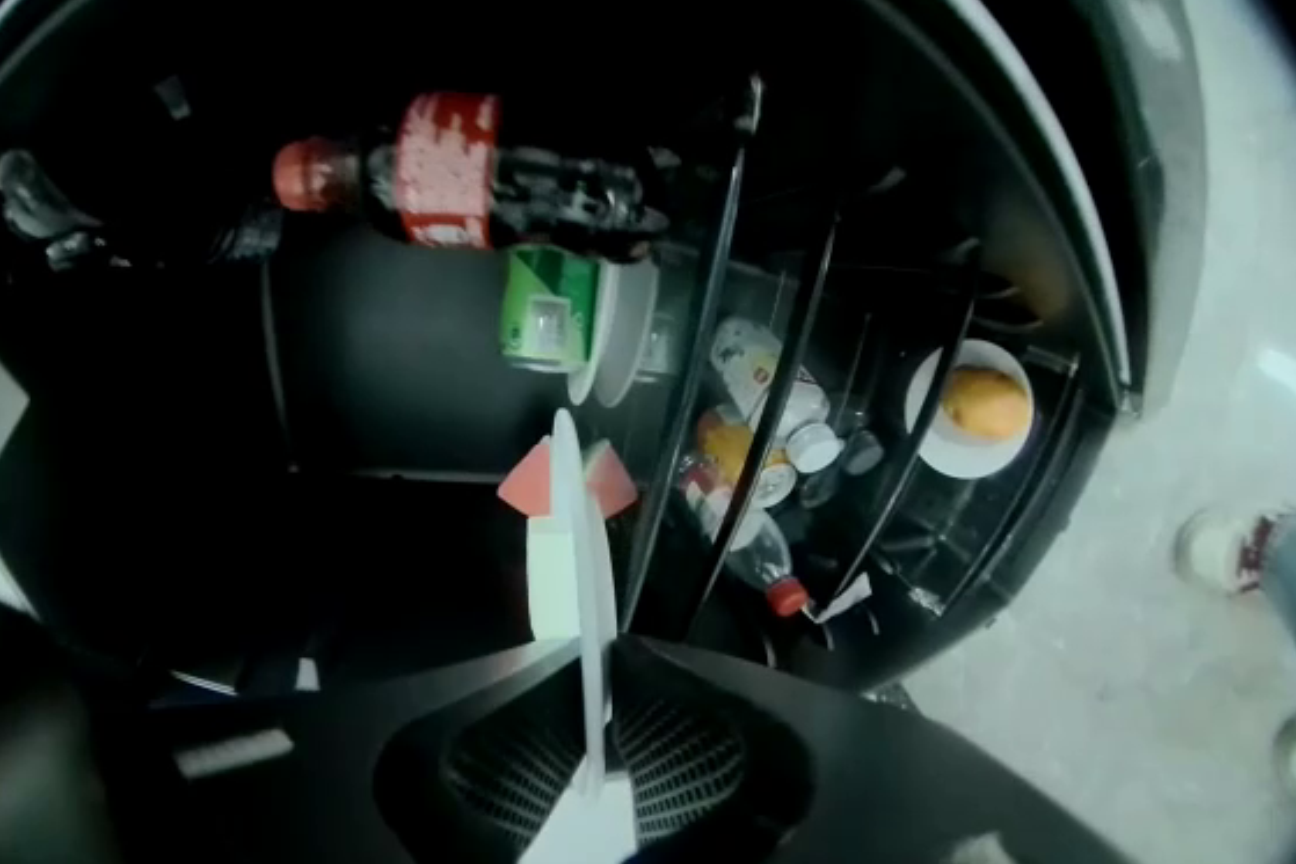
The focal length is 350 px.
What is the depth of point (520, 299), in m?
0.206
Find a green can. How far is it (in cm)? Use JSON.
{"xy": [550, 286], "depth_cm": 20.5}
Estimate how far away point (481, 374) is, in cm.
33.3
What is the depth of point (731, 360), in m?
0.321
